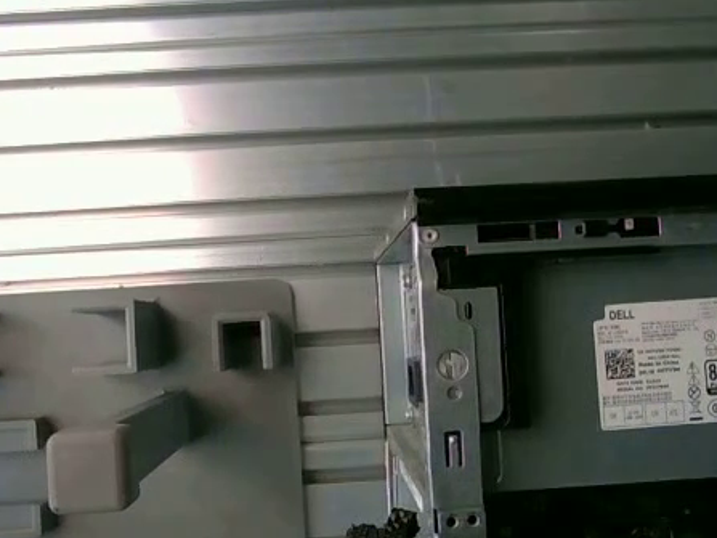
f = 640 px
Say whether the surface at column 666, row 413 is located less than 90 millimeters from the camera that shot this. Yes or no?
No.
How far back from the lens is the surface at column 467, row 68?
387 millimeters.
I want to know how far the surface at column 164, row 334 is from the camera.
360 millimeters, roughly.
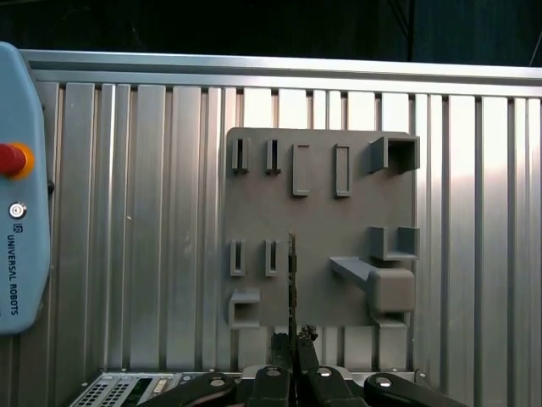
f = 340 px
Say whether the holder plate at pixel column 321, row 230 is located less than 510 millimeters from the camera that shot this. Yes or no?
Yes.
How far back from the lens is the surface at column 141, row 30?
1154 millimeters.
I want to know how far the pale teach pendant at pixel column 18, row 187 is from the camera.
329 millimeters, roughly.
